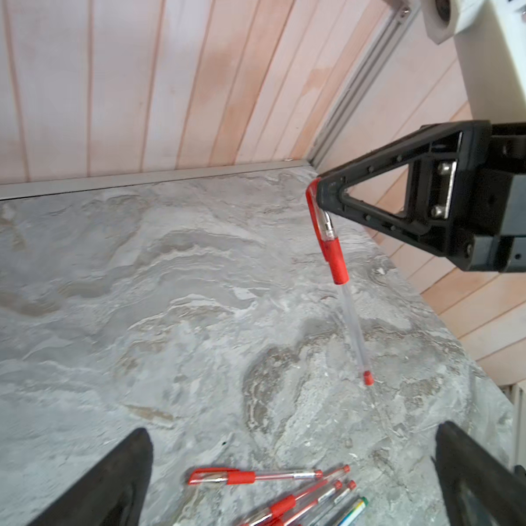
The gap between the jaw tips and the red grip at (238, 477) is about 24.4 cm.
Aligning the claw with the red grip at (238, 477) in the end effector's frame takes 5.4 cm left and 21.2 cm down.
